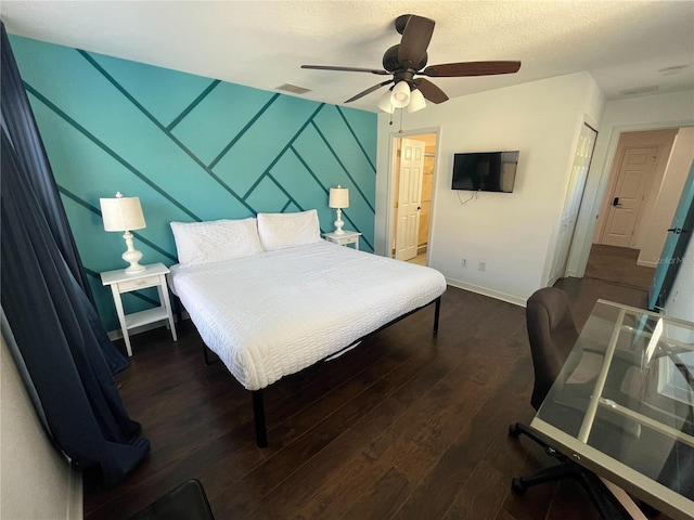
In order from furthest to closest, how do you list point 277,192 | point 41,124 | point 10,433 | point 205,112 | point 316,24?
point 277,192 → point 205,112 → point 41,124 → point 316,24 → point 10,433

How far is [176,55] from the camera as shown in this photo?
2283mm

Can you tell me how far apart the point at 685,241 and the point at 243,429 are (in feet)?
14.2

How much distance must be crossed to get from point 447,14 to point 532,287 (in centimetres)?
286

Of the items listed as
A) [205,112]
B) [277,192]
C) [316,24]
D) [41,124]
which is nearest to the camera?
[316,24]

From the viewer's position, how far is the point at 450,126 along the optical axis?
3.57 m

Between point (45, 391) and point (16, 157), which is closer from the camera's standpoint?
point (45, 391)

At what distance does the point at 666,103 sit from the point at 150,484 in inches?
230

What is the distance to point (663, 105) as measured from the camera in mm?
3215

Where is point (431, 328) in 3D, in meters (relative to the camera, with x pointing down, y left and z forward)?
(0.70, -0.85, 2.79)

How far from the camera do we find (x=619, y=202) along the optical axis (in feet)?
19.2

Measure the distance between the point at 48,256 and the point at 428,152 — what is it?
542 cm

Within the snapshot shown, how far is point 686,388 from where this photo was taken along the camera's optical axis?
1.27 m

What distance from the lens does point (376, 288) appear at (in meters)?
2.09

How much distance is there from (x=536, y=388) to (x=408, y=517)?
32.9 inches

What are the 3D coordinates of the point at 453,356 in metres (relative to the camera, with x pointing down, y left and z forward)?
(0.83, -0.92, 2.36)

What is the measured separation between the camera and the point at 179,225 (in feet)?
8.89

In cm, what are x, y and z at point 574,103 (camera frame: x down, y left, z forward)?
(-153, -222, 268)

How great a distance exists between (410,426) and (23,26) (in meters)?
3.63

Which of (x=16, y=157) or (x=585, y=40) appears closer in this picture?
(x=16, y=157)

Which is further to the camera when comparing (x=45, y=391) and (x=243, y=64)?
(x=243, y=64)

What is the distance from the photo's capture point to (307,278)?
2.31 m

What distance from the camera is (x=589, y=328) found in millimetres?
1673
